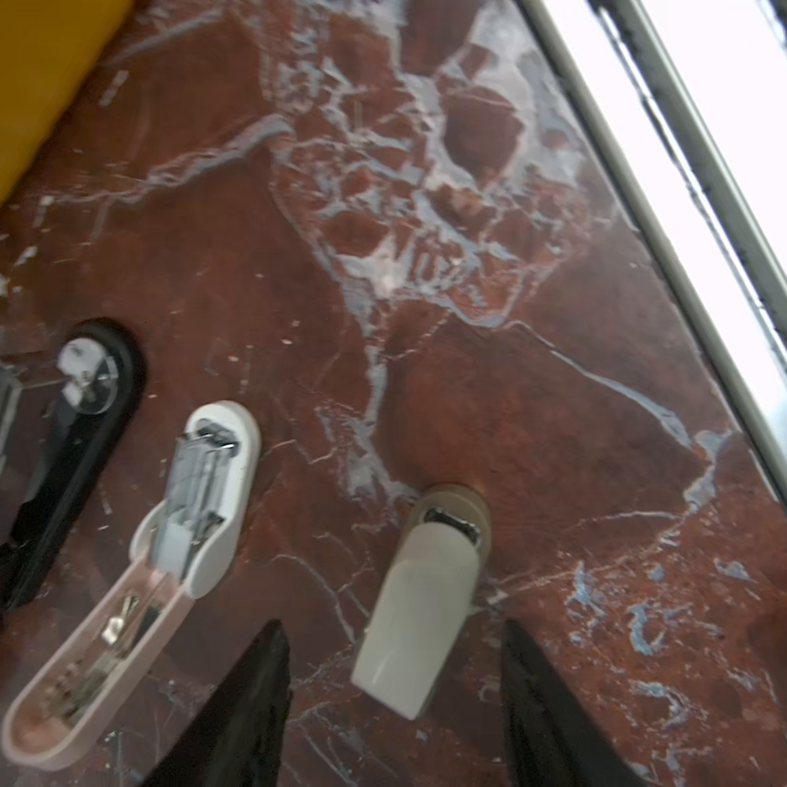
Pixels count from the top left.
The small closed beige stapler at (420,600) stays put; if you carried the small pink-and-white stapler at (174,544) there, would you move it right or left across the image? right
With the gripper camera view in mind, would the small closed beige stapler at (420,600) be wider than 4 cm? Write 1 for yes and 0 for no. 0
